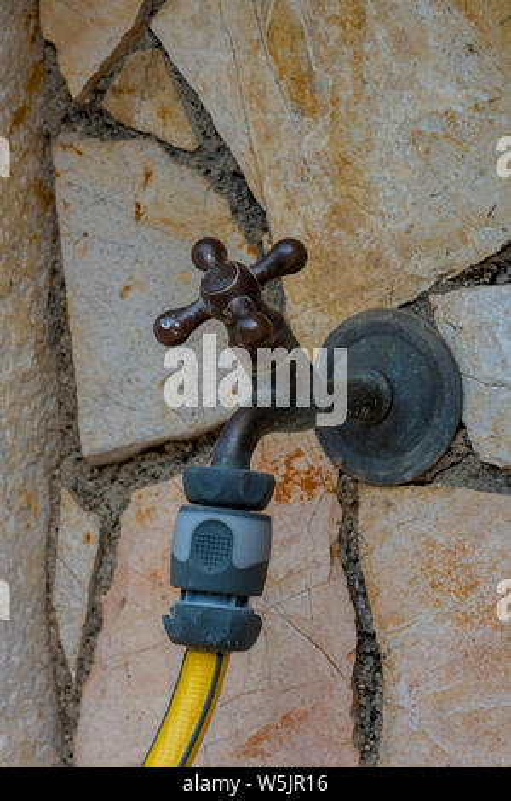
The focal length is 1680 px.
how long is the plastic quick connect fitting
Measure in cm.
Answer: Approx. 6.9 centimeters
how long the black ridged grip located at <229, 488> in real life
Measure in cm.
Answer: Approx. 3.3 centimeters
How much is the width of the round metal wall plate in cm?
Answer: Approx. 7.5 centimeters
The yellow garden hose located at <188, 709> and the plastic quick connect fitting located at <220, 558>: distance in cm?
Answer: Approx. 6.2 centimeters
